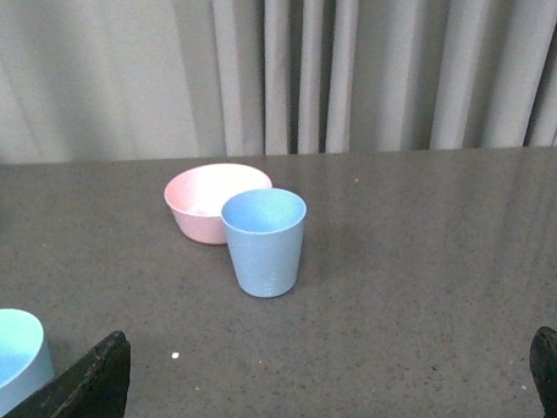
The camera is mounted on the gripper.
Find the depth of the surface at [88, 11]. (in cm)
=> 61.9
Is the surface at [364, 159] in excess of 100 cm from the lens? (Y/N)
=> N
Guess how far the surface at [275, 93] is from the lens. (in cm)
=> 66.3
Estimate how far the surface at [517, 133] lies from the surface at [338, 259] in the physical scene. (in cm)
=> 38.8
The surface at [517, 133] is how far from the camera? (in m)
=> 0.704
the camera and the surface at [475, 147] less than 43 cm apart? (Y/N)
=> N
